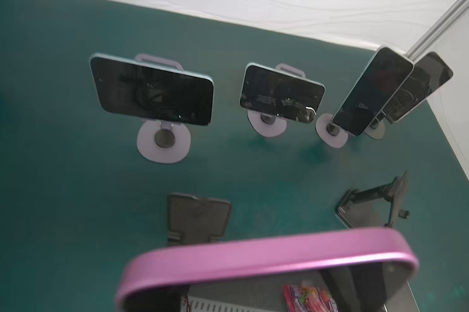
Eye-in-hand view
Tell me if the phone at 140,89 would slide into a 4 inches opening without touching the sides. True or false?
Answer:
True.
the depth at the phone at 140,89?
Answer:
The depth is 11.1 inches.
